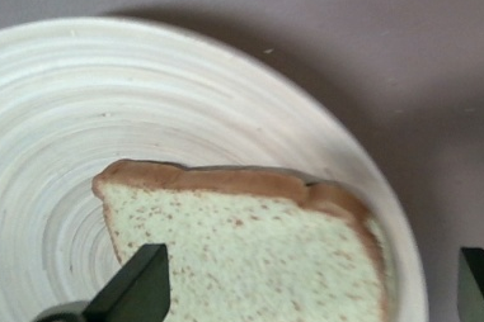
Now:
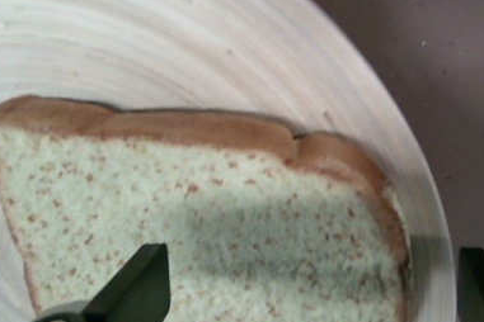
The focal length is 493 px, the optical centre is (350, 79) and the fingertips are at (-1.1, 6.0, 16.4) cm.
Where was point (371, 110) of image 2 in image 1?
[355, 167]
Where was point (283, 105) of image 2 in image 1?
[298, 163]
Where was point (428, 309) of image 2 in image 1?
[407, 304]
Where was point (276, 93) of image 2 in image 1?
[292, 155]
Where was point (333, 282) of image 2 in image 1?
[336, 285]
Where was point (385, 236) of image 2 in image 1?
[368, 253]
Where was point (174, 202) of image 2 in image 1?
[227, 232]
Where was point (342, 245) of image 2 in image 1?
[339, 259]
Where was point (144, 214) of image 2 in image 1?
[206, 241]
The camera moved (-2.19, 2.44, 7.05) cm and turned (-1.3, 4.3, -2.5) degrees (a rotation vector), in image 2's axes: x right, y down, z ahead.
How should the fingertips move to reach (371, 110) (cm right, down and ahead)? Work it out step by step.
Same point in image 1: (355, 167)
Lens distortion: small
With the camera's turn undone = (355, 167) rotated by (1.3, -4.3, 2.5) degrees = (314, 155)
Disparity in x = 314 − 371 = -57 px
Pixels from centre = 314 − 350 = -36 px
Depth = (focal length × move right − pixels from centre × move ahead) ÷ disparity = (493 × (-2.19) − (-36) × 7.05) ÷ (-57) = (-1079.67 − (-253.8)) ÷ (-57) = -825.87 ÷ (-57) = 14.5 cm
Right of the camera = (x − centre x) × depth ÷ focal length = (371 − 350) × 14.5 ÷ 493 = 0.6 cm
Down from the camera = (y − centre y) × depth ÷ focal length = (110 − 79) × 14.5 ÷ 493 = 0.9 cm
Offset = (right, down, depth) − fingertips = (0.6, 0.9, 14.5) − (-1.1, 6.0, 16.4) = (1.7, -5.1, -1.9) cm
Between the fingers? no
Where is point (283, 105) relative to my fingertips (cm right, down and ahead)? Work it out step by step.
Same point in image 1: (298, 163)
Lens distortion: small
With the camera's turn undone = (298, 163) rotated by (1.3, -4.3, 2.5) degrees = (257, 149)
Disparity in y = 149 − 105 = 44 px
Pixels from centre = 149 − 79 = 70 px
Depth = (focal length × move down − pixels from centre × move ahead) ÷ disparity = (493 × 2.44 − 70 × 7.05) ÷ 44 = (1202.92 − 493.5) ÷ 44 = 709.42 ÷ 44 = 16.1 cm
Right of the camera = (x − centre x) × depth ÷ focal length = (283 − 350) × 16.1 ÷ 493 = -2.2 cm
Down from the camera = (y − centre y) × depth ÷ focal length = (105 − 79) × 16.1 ÷ 493 = 0.8 cm
Offset = (right, down, depth) − fingertips = (-2.2, 0.8, 16.1) − (-1.1, 6.0, 16.4) = (-1.1, -5.2, -0.3) cm
Between the fingers? no
